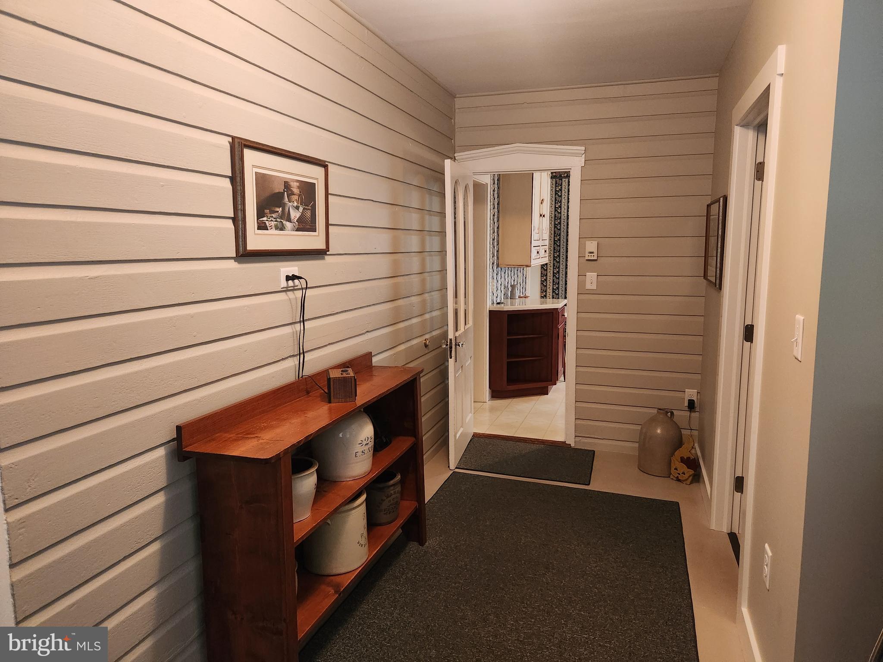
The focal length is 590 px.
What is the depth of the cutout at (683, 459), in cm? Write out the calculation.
Endpoints: (691, 436), (675, 480)
True span ≈ 29.2 cm
Span in the image = √((691 - 675)² + (480 - 436)²) = 47 px
Distance from the camera = focal length · true span / span in the image = 590 · 29.2 / 47 = 366.6 cm
